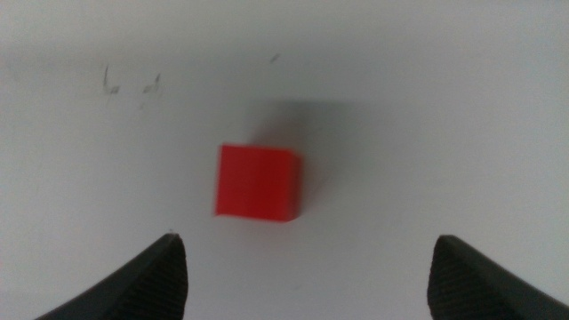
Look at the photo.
I'm aiming for the small matte bright-red cube at <260, 169>: left or right from here? Answer in a sentence. With respect to the fingers, the small matte bright-red cube at <260, 169> is located on the left.
Along the approach direction, how far is the small matte bright-red cube at <260, 169> past the fingertips? (Unit: meters) Answer in a sentence. Looking down the gripper's axis, the fingertips are behind the small matte bright-red cube at <260, 169> by 0.137 m.
